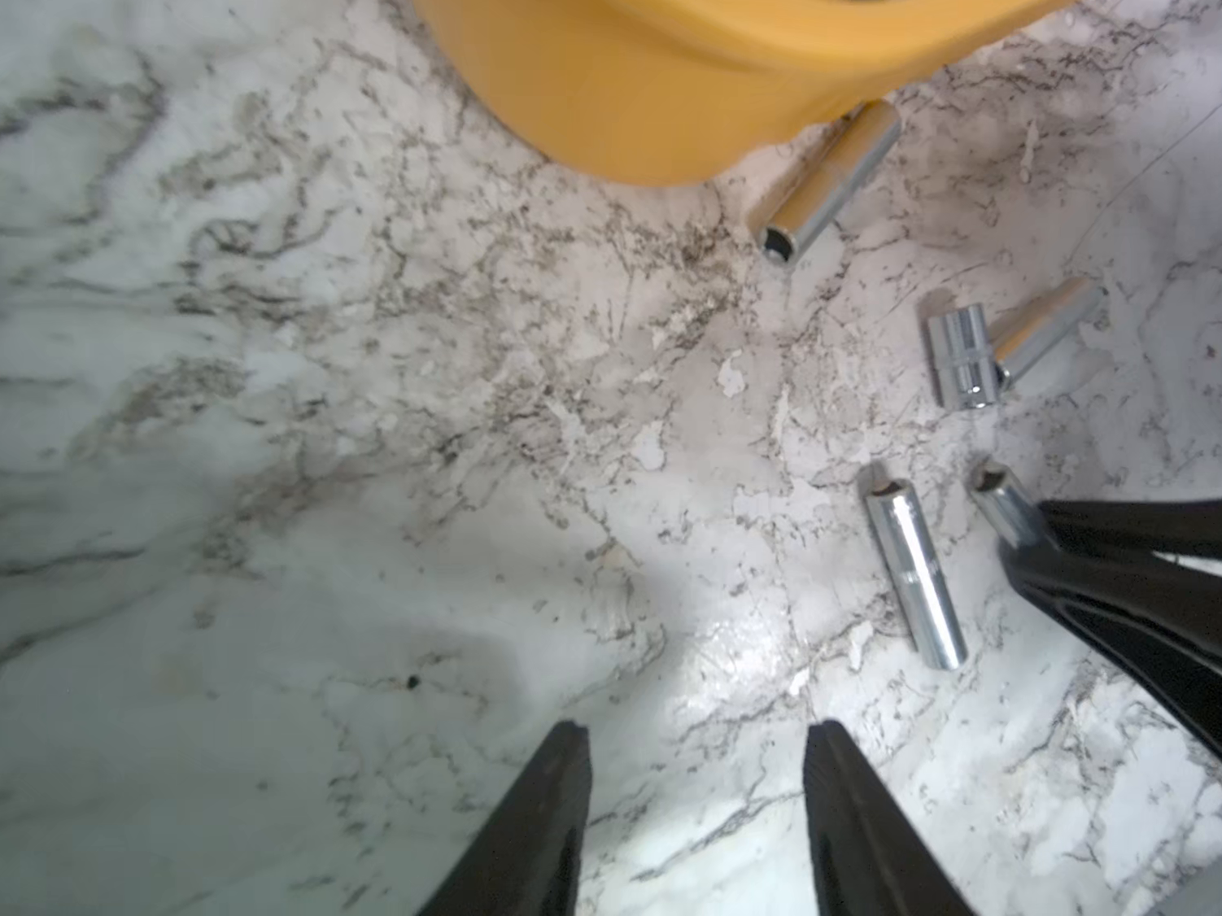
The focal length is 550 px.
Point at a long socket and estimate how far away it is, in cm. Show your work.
Position in the image: (896, 517)
Endpoints: (884, 483), (948, 669)
Size in the image = √((948 - 884)² + (669 - 483)²) = 197 px
True size ≈ 4.8 cm
Depth = focal length × true size / size in the image = 550 × 4.8 / 197 = 13.4 cm
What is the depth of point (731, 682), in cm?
12.3
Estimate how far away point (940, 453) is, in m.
0.146
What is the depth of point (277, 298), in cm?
9.2
